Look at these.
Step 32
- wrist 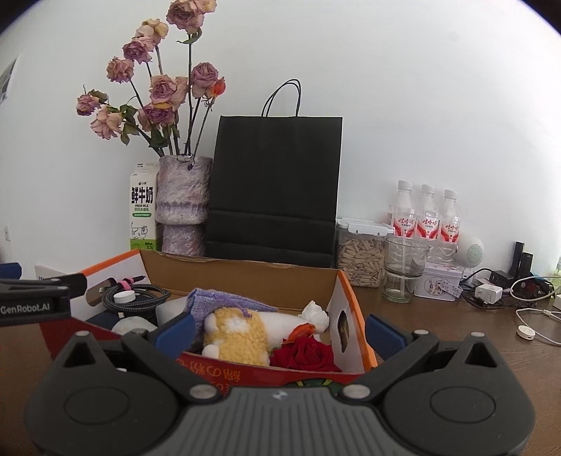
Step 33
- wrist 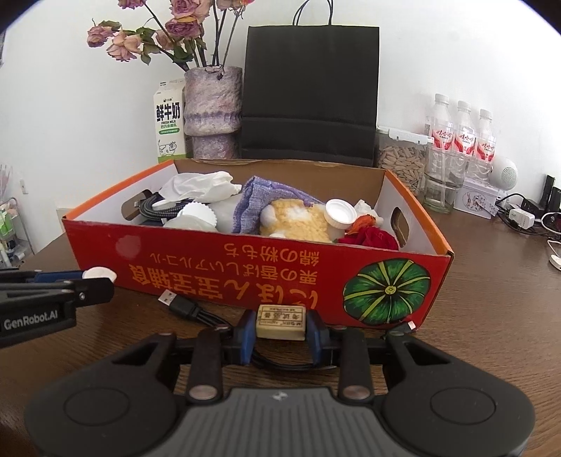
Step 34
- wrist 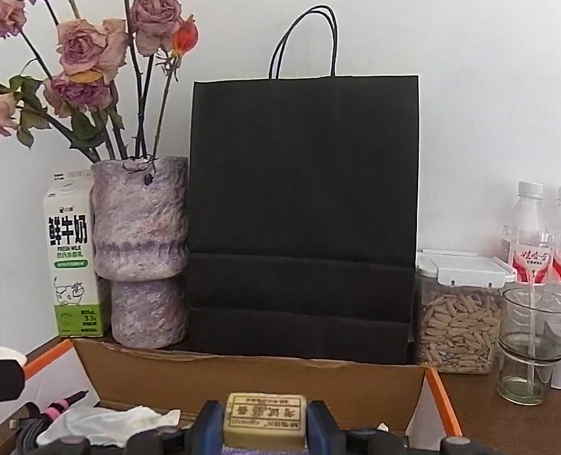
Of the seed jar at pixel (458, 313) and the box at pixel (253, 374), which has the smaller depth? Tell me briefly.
Looks like the box.
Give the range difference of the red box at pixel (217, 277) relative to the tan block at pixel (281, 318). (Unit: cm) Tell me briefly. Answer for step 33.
About 4 centimetres further away.
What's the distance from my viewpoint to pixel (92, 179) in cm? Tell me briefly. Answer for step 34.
Roughly 56 centimetres from the viewpoint.
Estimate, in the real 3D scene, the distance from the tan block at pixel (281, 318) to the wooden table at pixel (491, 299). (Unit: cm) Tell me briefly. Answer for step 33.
Roughly 23 centimetres.
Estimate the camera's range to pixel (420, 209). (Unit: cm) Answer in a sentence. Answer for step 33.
It's about 20 centimetres away.
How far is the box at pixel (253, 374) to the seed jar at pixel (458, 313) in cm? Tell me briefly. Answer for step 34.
Roughly 24 centimetres.
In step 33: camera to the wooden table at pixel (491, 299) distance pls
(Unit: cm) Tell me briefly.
Somewhere near 21 centimetres.
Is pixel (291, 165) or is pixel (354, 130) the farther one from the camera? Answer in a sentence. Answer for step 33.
Pixel (354, 130) is farther.
